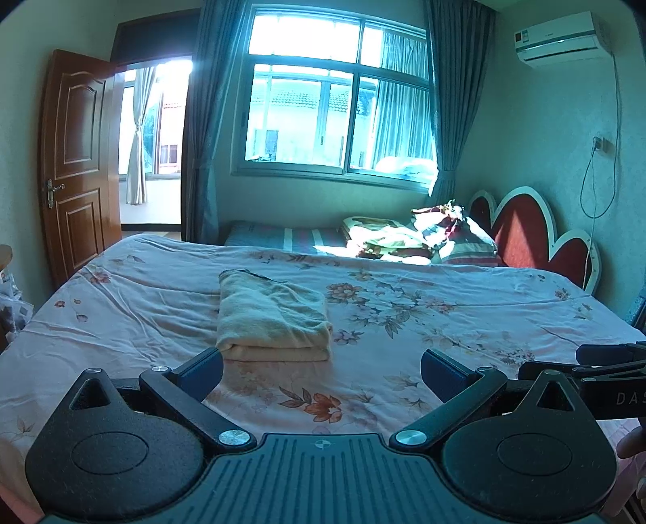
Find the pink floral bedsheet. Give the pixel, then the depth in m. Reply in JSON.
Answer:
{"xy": [444, 323], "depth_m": 0.695}

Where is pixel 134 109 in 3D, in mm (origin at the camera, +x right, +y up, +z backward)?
(-2550, 2288, -3007)

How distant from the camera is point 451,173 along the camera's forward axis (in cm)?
231.8

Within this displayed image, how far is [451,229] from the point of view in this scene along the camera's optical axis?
6.120ft

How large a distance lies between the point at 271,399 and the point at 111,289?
476 mm

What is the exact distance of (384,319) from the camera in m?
0.685

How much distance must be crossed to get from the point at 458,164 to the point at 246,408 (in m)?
2.592

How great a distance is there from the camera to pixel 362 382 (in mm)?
497

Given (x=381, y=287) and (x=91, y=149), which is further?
(x=91, y=149)

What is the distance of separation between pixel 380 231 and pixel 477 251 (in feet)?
2.245

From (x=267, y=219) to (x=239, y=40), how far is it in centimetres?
149.9

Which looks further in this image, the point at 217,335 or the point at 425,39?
the point at 425,39

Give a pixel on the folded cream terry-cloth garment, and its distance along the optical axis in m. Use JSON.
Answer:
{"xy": [273, 319], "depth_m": 0.543}

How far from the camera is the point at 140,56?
164.1 centimetres

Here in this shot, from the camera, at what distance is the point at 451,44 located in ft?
5.975

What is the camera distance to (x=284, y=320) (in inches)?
21.82

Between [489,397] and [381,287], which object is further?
[381,287]

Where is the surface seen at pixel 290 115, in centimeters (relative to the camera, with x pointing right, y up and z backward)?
(-26.3, 134.2, -220.4)

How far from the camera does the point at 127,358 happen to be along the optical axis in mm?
430
